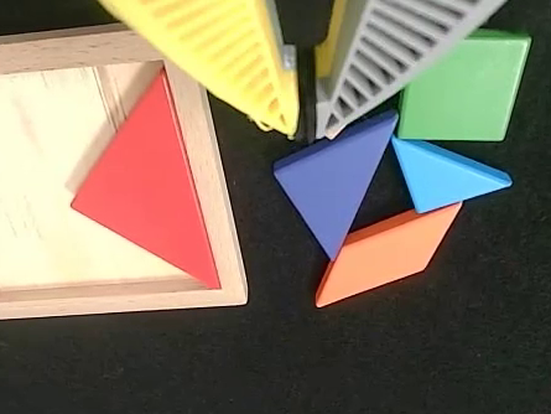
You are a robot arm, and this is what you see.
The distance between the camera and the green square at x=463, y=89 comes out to 171mm.
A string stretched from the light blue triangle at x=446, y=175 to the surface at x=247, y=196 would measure 71mm.
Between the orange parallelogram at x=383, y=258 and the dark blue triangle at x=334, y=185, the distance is 38mm.
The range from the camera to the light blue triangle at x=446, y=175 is 190mm.
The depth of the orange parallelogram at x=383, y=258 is 213mm.
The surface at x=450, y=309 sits 234mm from the camera.
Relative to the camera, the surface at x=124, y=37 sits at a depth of 172mm.
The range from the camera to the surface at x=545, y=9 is 166mm.
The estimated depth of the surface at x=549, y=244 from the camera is 212mm.
